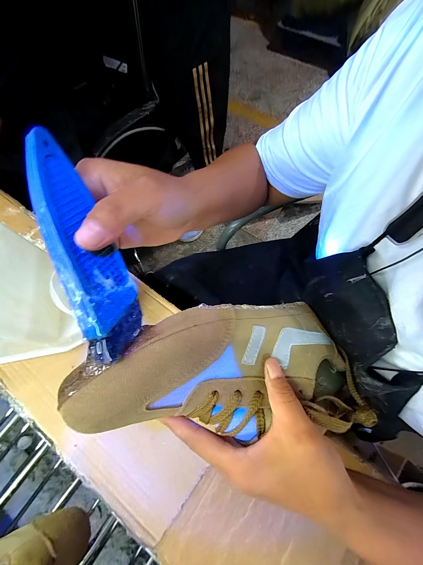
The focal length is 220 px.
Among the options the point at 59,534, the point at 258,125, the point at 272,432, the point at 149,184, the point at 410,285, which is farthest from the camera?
the point at 258,125

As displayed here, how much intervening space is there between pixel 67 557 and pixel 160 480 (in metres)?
0.123

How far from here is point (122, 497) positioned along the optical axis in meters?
0.275

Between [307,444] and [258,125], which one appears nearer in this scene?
[307,444]

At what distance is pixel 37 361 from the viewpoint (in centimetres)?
33.4

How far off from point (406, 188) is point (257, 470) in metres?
0.262

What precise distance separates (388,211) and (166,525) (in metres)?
0.431

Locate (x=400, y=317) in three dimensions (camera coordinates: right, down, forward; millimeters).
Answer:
(179, 33, 205)

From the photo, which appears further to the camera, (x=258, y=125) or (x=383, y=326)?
(x=258, y=125)

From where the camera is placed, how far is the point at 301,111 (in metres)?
0.256

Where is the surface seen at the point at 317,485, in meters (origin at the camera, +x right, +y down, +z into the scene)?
(0.075, 0.143, 0.153)

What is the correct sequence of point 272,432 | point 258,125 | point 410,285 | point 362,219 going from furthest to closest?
1. point 258,125
2. point 362,219
3. point 410,285
4. point 272,432

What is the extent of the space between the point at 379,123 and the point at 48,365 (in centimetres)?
49.8

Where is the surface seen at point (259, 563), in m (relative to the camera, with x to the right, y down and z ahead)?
(0.056, 0.331, 0.256)

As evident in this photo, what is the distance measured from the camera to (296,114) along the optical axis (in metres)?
0.261

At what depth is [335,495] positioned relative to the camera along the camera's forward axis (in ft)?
0.501

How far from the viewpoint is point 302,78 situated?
2.032 metres

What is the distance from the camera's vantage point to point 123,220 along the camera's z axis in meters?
0.134

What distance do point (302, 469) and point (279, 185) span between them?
31.1 cm

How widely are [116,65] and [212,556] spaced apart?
1.090 m

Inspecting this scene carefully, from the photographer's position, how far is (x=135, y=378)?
0.433 ft

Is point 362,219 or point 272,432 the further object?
point 362,219

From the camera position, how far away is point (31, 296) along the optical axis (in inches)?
10.79
